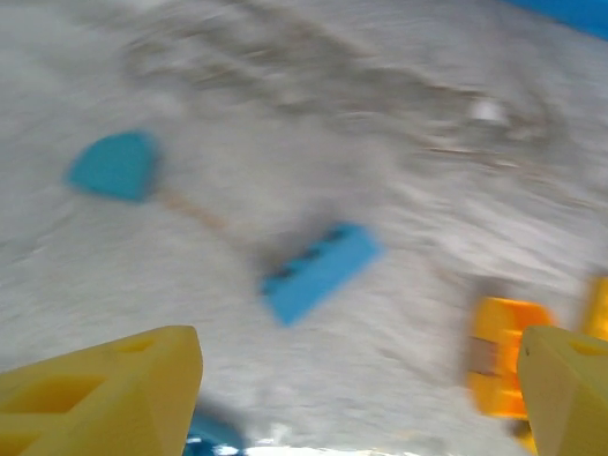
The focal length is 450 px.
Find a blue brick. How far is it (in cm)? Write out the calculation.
Pixel: (318, 270)
Edges: (269, 307), (369, 234)
Size in the image = √((369 − 269)² + (307 − 234)²) = 124 px
True size ≈ 6.1 cm
Depth = focal length × true size / size in the image = 450 × 6.1 / 124 = 22.1 cm
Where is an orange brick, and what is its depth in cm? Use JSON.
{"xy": [503, 365], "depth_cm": 23.7}
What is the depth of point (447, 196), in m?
0.28
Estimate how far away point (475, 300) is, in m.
0.28
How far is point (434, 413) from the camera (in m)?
0.26
